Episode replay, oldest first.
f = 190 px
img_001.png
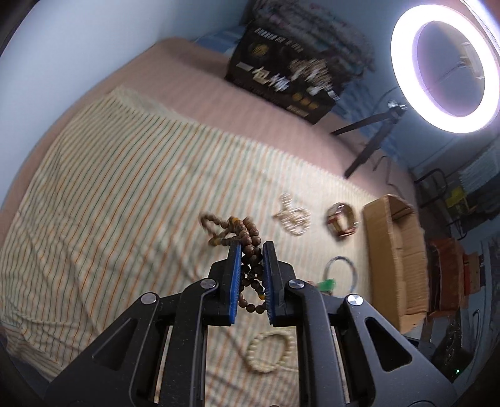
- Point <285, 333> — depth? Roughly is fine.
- 183 mm.
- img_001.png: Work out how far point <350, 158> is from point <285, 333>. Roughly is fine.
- 391 mm.
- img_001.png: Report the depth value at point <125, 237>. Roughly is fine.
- 169 mm.
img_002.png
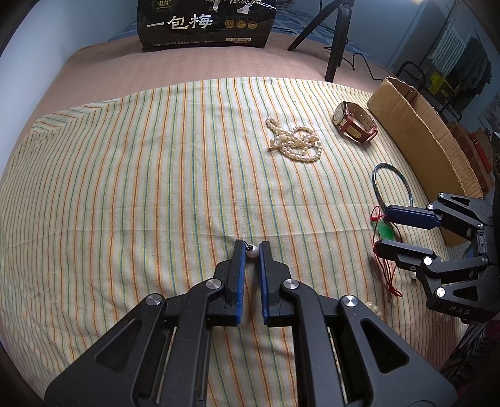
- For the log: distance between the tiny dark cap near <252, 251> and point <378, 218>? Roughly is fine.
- 118 mm.
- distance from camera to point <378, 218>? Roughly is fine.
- 145 mm.
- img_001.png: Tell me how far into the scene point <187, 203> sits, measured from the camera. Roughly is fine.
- 211 mm.
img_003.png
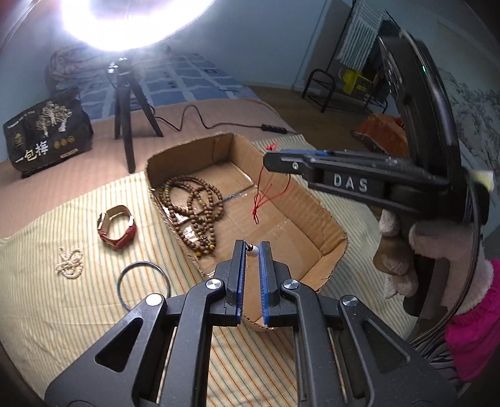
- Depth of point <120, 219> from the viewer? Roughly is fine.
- 229 mm.
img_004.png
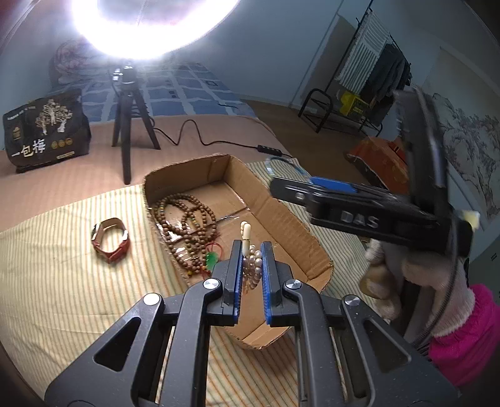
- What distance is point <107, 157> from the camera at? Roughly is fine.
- 309 mm.
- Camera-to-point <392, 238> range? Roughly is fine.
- 80 mm.
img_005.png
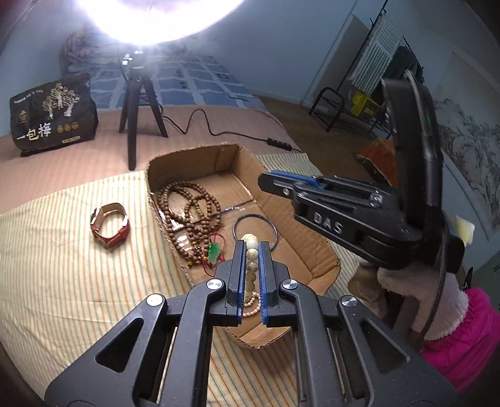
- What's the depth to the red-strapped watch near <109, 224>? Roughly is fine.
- 210 mm.
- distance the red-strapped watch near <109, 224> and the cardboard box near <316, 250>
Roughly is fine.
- 290 mm.
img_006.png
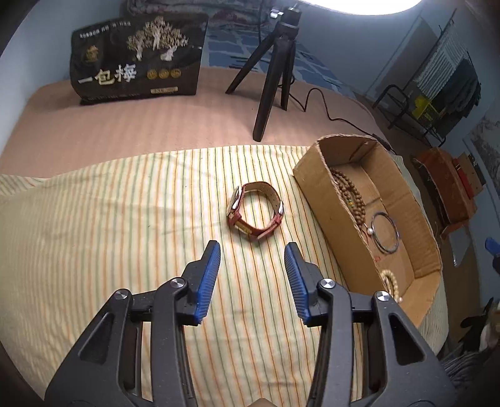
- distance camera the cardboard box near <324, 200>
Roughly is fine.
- 189 mm.
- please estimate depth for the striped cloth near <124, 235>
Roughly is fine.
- 153 mm.
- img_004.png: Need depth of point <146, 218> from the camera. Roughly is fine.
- 256 mm.
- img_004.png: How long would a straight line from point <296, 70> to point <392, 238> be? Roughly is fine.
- 2047 mm.
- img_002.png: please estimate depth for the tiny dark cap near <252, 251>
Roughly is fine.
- 118 mm.
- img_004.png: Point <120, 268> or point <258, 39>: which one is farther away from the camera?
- Point <258, 39>.
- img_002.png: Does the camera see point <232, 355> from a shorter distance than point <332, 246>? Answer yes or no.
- Yes.
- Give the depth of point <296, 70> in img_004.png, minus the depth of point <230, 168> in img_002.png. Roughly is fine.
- 1462 mm.
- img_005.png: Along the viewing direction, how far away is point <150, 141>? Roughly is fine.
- 342 mm.
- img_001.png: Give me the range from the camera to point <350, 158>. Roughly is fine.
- 409 mm.
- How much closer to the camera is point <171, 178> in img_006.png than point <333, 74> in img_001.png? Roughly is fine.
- 99 mm.
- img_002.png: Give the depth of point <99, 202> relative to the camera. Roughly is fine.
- 111 mm.
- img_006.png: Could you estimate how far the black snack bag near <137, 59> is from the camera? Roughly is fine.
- 196 mm.
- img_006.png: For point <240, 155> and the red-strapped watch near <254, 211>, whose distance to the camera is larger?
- Point <240, 155>.
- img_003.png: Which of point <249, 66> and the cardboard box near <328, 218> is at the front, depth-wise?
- The cardboard box near <328, 218>.
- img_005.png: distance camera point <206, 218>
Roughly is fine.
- 256 mm.
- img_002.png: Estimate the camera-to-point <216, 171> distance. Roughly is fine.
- 140 mm.
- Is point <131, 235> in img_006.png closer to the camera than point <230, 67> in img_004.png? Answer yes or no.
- Yes.
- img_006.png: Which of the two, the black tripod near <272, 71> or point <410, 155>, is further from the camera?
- Point <410, 155>.
